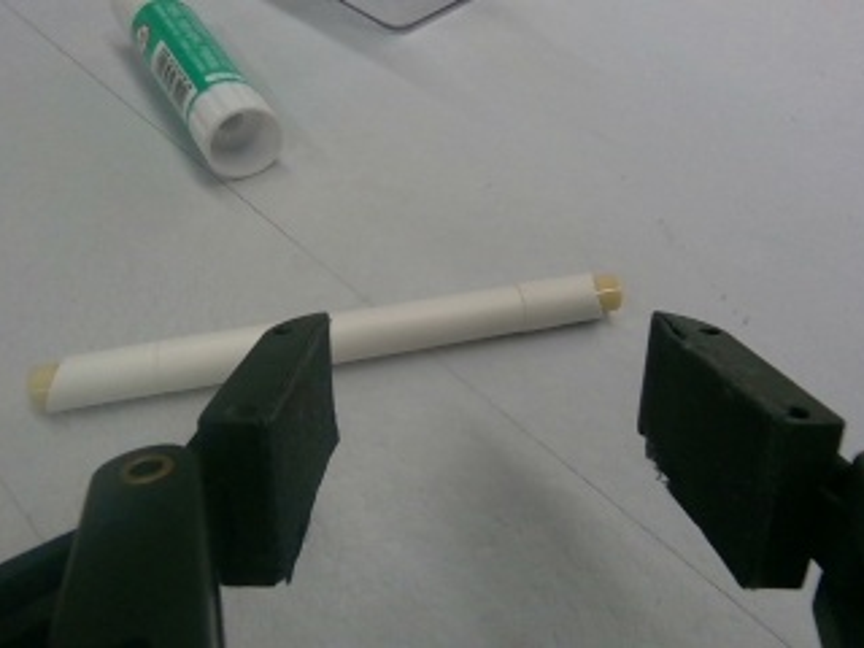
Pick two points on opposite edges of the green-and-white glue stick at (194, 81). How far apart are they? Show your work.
Real size ≈ 2.3 cm
Edge pixels: (167, 98), (230, 60)
Size in the image = √((230 − 167)² + (98 − 60)²) = 74 px
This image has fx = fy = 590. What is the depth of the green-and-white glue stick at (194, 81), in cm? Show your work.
Distance from the camera = focal length × real size ÷ size in the image = 590 × 2.3 ÷ 74 = 18.3 cm
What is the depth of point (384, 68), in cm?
22.7
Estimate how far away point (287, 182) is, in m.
0.190
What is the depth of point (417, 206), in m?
0.186
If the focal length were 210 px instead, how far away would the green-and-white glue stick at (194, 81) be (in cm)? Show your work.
Distance from the camera = focal length × real size ÷ size in the image = 210 × 2.3 ÷ 74 = 6.5 cm
